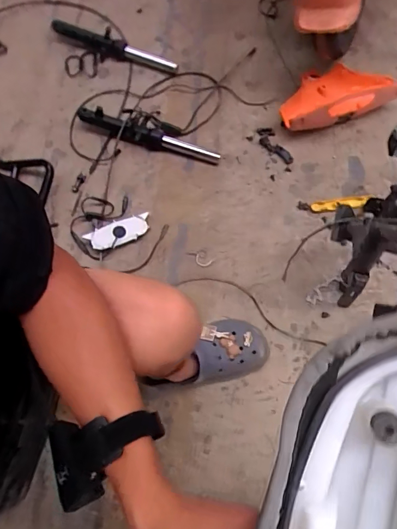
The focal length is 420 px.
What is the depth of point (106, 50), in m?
1.079
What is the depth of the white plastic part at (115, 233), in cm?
92.9
